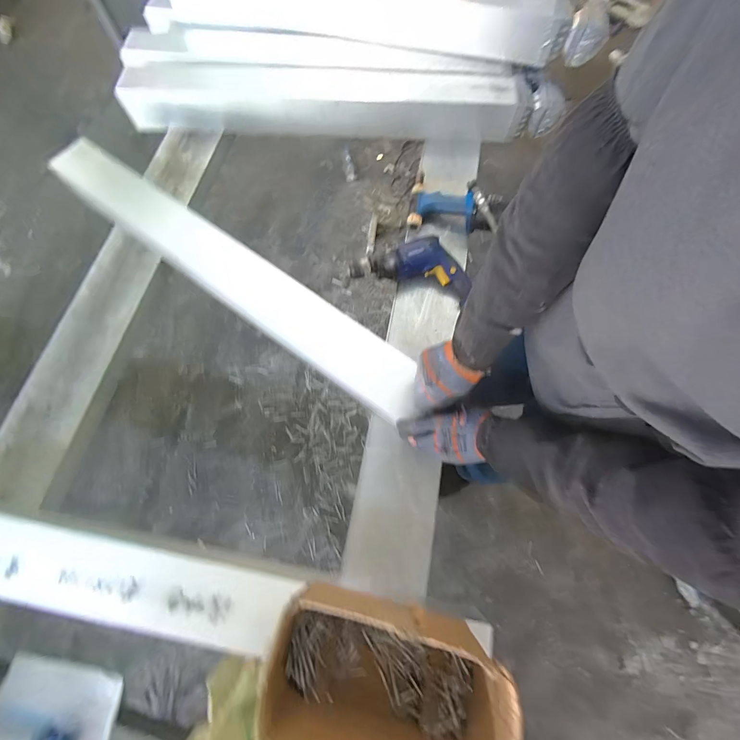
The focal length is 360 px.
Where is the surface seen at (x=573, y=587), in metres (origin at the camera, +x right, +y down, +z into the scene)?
(0.636, 0.682, 1.116)

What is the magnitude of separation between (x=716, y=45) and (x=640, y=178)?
0.237 ft

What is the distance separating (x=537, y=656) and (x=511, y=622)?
0.10 m

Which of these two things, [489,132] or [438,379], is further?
[489,132]

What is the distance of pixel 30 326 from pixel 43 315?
6.5cm

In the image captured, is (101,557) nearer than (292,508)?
Yes

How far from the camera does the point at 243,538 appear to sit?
1.22m

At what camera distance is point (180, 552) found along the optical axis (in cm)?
55.2

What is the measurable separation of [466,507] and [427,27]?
138.3 cm

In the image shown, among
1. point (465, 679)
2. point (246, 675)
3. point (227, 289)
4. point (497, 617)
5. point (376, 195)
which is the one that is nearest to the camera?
point (465, 679)

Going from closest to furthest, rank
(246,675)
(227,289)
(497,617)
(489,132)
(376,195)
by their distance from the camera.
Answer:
(246,675), (227,289), (489,132), (497,617), (376,195)

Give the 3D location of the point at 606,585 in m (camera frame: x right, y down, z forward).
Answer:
(0.735, 0.671, 1.110)

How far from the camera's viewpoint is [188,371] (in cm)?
140.1

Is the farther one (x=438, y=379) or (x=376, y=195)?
(x=376, y=195)

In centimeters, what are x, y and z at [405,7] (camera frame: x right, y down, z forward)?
(8.6, -87.1, 85.8)

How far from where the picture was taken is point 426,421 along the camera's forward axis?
0.56 meters

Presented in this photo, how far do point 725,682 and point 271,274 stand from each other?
173.0 centimetres

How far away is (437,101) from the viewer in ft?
2.87

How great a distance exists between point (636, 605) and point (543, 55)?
5.143 ft

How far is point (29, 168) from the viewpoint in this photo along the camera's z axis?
169.8cm

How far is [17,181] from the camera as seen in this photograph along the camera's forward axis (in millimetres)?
1656

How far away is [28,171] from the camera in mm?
1698

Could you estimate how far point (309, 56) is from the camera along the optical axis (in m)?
0.91
